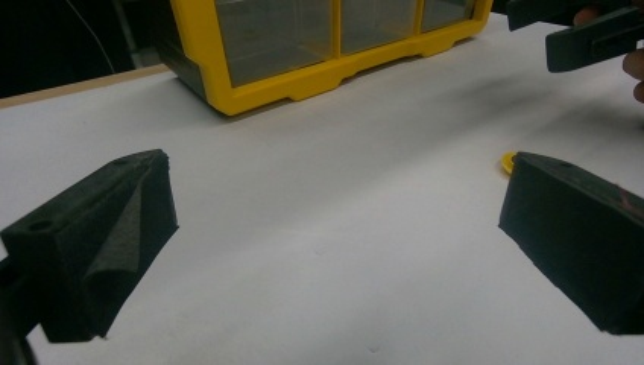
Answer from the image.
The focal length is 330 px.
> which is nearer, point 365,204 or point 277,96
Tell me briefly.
Point 365,204.
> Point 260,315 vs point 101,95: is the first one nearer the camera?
yes
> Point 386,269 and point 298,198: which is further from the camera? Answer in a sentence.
The farther one is point 298,198.
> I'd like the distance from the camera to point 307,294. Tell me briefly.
Depth: 0.16 metres.
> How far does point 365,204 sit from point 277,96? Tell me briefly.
Around 0.15 metres.
